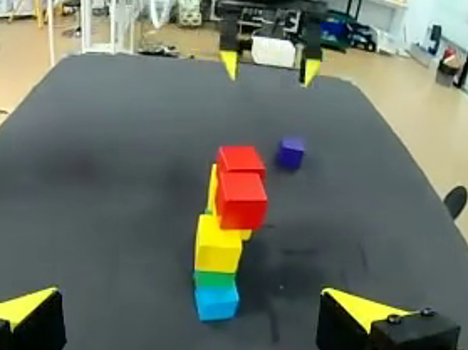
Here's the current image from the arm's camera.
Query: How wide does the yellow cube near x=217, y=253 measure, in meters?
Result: About 0.030 m
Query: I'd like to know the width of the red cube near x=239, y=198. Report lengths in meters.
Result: About 0.033 m
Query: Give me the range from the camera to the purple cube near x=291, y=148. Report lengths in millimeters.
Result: About 461 mm
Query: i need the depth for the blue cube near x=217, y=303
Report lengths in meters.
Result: About 0.270 m
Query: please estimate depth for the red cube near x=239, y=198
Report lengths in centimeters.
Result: About 23.7 cm
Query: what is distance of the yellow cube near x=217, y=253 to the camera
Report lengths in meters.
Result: About 0.247 m
